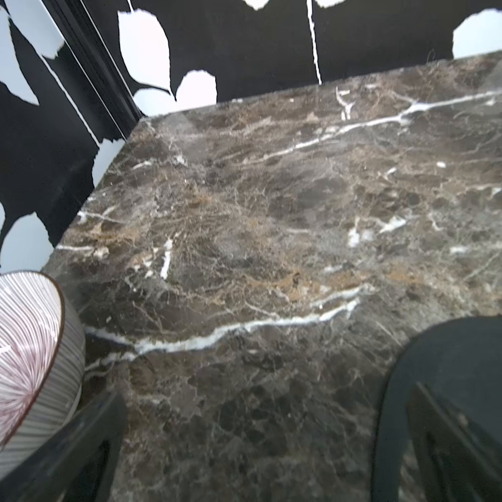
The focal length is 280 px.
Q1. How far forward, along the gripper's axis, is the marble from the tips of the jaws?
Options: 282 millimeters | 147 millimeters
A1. 147 millimeters

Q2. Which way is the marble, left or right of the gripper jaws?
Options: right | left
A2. right

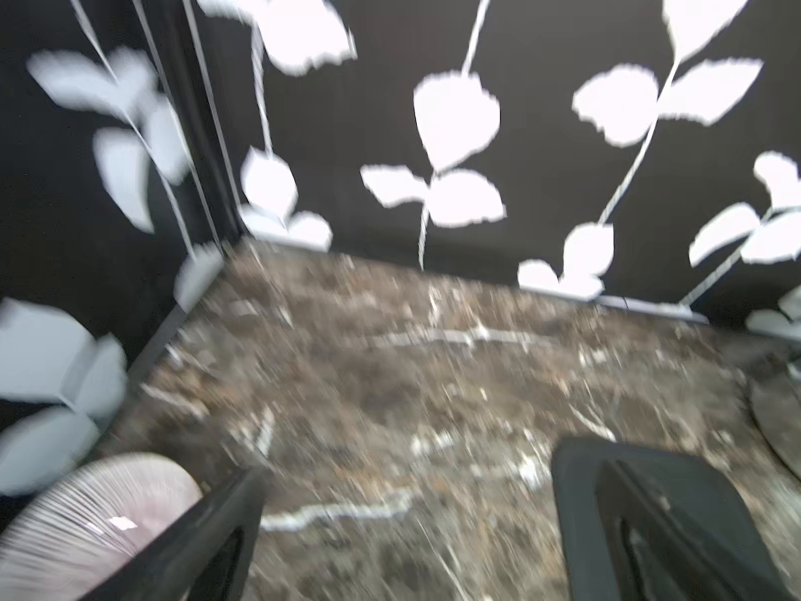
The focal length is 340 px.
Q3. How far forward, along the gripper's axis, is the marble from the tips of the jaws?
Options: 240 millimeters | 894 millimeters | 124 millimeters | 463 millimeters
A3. 240 millimeters

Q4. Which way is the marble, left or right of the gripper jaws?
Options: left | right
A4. left

